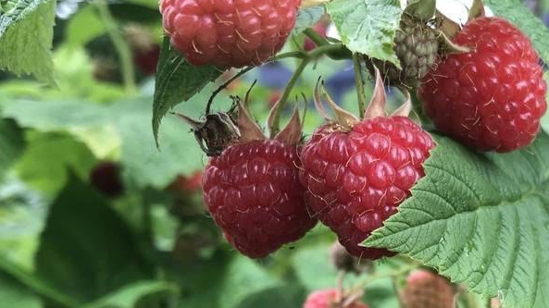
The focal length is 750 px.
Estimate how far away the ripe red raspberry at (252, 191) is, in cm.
11.1
